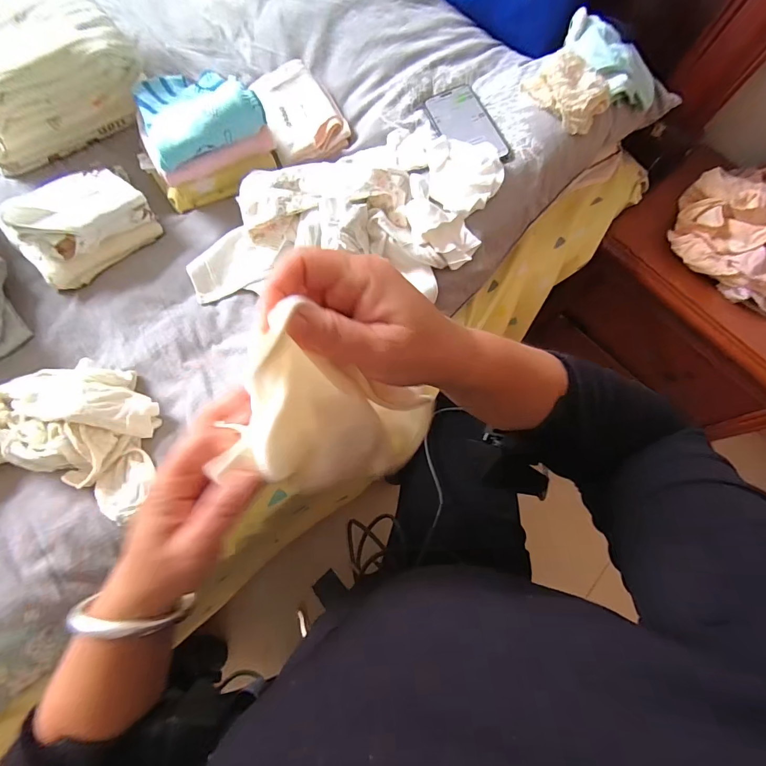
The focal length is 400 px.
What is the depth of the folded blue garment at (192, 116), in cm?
52.5
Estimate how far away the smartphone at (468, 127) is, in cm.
59.7
